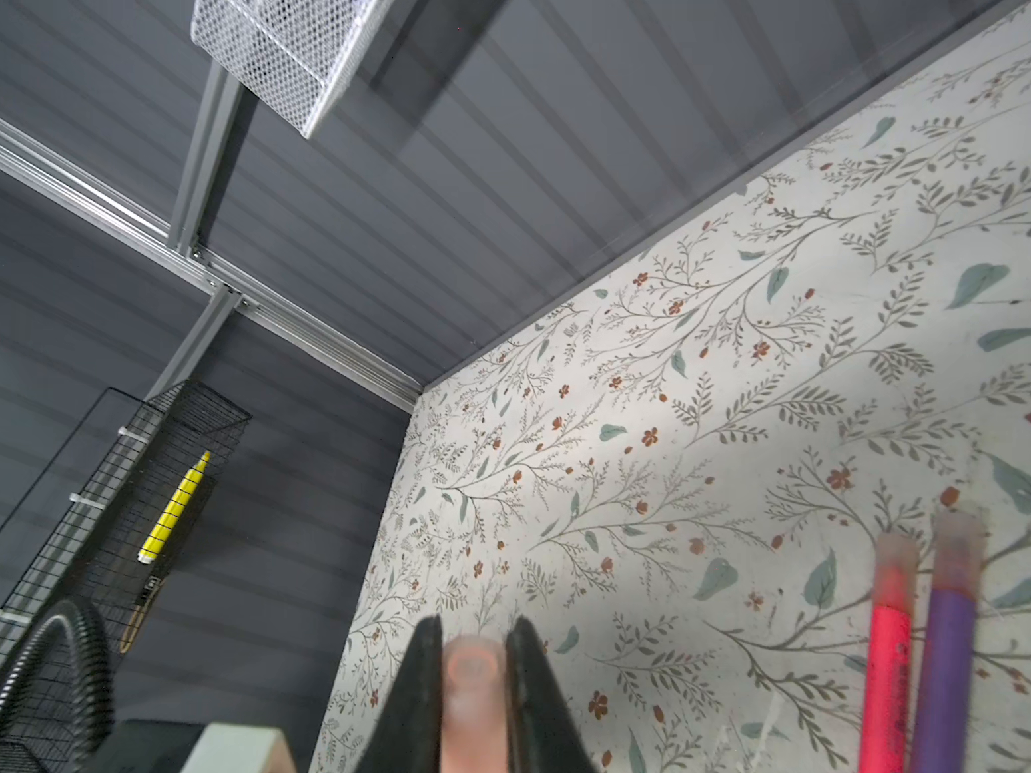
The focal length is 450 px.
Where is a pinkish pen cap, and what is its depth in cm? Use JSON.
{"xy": [894, 547], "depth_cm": 23.2}
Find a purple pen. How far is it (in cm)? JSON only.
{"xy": [938, 750], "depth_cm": 19.1}
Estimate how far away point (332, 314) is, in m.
0.806
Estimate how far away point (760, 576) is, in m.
0.281
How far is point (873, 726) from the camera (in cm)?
20.8
